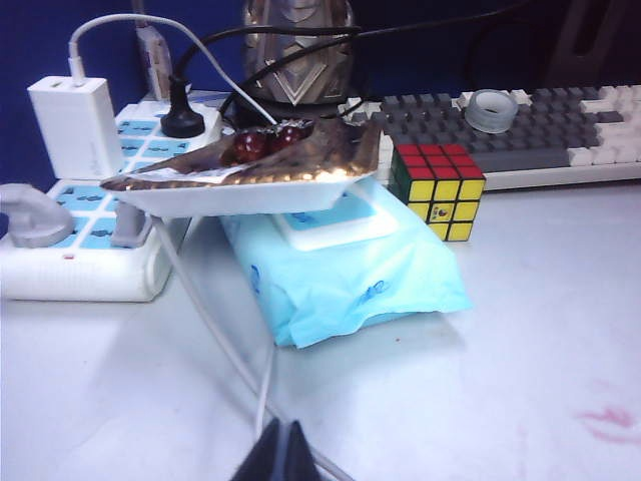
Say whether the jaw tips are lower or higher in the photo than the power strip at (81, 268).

lower

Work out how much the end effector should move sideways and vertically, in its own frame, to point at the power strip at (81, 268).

139 mm left, 66 mm down

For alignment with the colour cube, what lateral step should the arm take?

82 mm right

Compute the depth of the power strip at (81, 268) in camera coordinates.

271 mm

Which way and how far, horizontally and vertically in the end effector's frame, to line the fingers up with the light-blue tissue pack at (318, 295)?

2 mm right, 65 mm down

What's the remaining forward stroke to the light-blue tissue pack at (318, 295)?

136 mm

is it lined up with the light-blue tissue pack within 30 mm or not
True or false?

false

